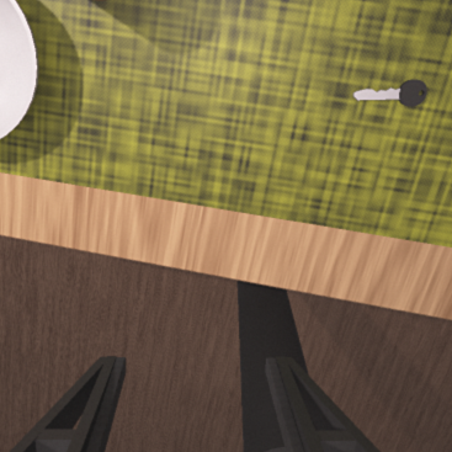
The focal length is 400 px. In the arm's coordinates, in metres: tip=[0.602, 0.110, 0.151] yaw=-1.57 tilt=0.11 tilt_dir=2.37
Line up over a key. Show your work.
Key: pixel (399, 94)
Going straight down, the gripper lands at: (218, 165)
Offset right in the picture ~ 0.132 m
Offset up in the picture ~ 0.057 m
Picture right, in the arm's axes = (cos(yaw), sin(yaw)) = (cos(-1.57), sin(-1.57)) = (0.001, -1.000)
Picture up, in the arm's axes = (-sin(yaw), cos(yaw)) = (1.000, 0.001)
Move = offset right * picture right + offset up * picture up = 0.132 * (0.001, -1.000) + 0.057 * (1.000, 0.001) = (0.057, -0.132) m
New position = tip + move = (0.602, 0.110) + (0.057, -0.132) = (0.659, -0.022) m
Length of the move = sqrt(0.057**2 + (-0.132)**2) = 0.144 m
Already lined up (within 0.02 m)? 0.144 >= 0.02, so no
